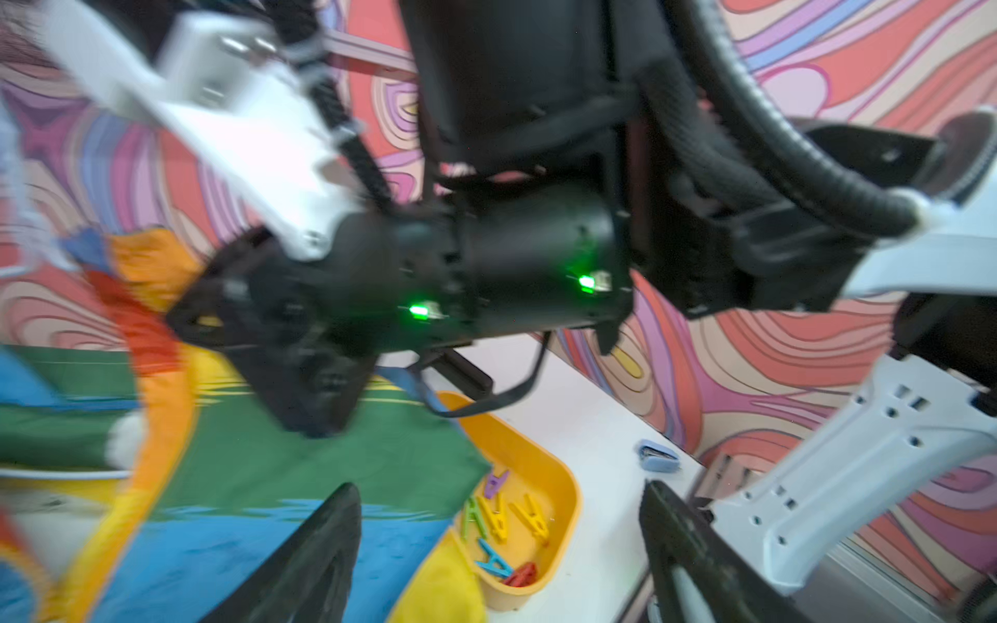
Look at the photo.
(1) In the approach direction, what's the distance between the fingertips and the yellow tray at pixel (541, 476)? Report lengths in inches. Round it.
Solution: 10
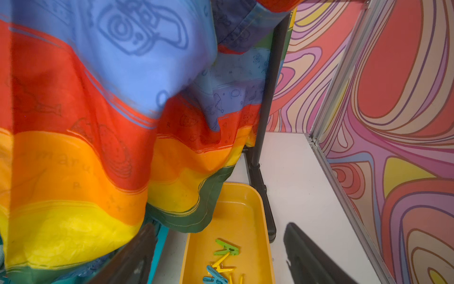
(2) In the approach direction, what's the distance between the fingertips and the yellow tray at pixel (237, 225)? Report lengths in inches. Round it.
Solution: 8
